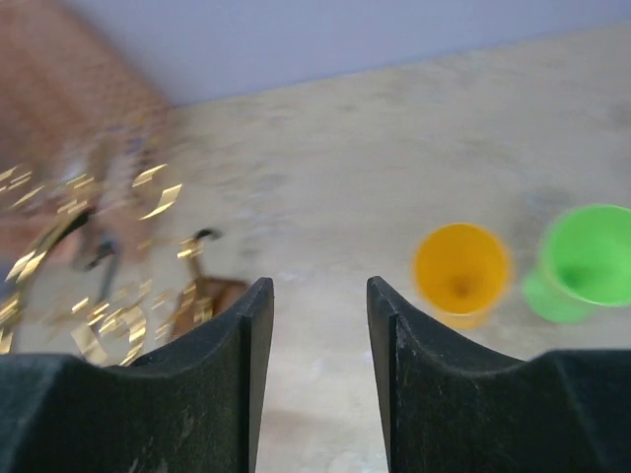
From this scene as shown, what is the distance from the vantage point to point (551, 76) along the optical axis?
20.95 inches

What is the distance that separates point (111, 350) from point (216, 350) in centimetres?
66.8

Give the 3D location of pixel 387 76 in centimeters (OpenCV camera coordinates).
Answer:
(10.6, -26.6, 62.0)

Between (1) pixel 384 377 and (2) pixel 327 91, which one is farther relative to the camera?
(2) pixel 327 91

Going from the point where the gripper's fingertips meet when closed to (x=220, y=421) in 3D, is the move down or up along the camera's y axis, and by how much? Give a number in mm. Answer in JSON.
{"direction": "down", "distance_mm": 17}

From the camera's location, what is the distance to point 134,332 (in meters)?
0.612

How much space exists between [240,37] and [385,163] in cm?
30.1

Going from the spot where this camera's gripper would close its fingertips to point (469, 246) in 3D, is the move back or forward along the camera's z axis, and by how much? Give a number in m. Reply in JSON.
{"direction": "forward", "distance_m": 0.211}

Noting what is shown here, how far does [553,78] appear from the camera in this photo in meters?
0.531

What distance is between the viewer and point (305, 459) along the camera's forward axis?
489 mm

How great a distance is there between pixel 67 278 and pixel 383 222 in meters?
0.596

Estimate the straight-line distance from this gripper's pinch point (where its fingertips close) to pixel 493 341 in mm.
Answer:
385

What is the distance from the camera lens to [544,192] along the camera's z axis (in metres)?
0.490

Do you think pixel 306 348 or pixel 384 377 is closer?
pixel 384 377

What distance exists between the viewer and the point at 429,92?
58.7 cm

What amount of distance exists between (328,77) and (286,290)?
1.211 ft

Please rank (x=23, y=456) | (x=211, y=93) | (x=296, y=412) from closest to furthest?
(x=23, y=456) → (x=296, y=412) → (x=211, y=93)

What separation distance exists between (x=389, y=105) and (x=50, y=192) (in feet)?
2.052

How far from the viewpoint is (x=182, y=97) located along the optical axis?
29.10 inches

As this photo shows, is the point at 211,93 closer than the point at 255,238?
No

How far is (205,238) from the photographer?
641mm

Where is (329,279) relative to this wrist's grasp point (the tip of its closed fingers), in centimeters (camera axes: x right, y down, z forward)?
(1.2, 3.7, 40.0)

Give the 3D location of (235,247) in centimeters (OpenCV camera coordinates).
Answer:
(-13.8, 1.0, 61.7)

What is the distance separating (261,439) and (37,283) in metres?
0.552

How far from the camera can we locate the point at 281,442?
0.504 m

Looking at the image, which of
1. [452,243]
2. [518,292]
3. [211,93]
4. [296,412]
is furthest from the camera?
[211,93]

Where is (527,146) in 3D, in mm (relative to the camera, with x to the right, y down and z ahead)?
(276, -128, 514)
